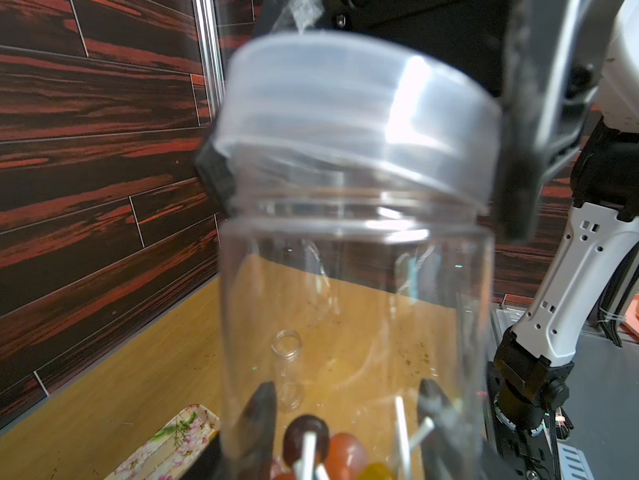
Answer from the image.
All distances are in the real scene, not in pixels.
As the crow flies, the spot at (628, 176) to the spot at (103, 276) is 79.6 centimetres.
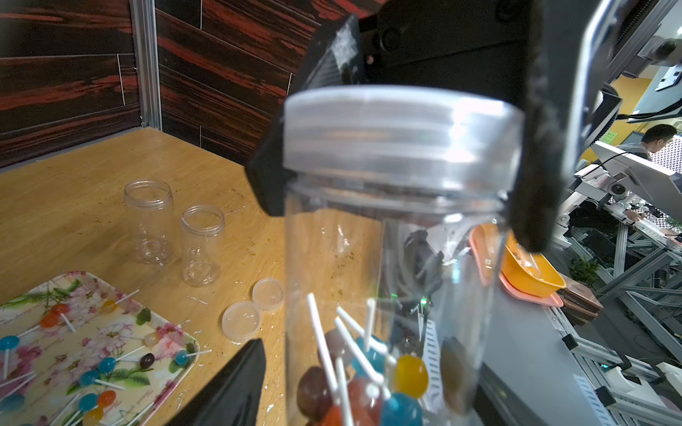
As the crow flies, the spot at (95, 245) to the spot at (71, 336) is 14.4 centimetres.
